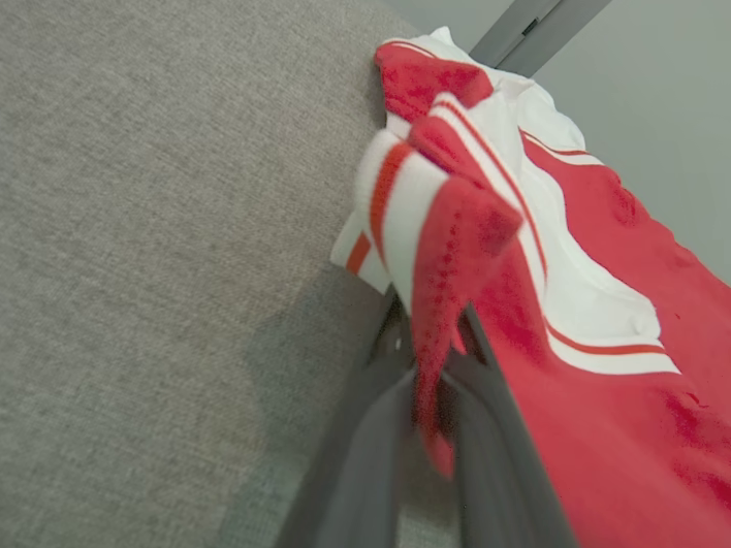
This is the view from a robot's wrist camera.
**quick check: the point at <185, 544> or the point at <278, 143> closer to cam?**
The point at <185, 544>, I think.

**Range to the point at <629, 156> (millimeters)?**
About 637 millimeters from the camera.

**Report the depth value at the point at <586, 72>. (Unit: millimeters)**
The camera is 566 millimeters from the point at <586, 72>.

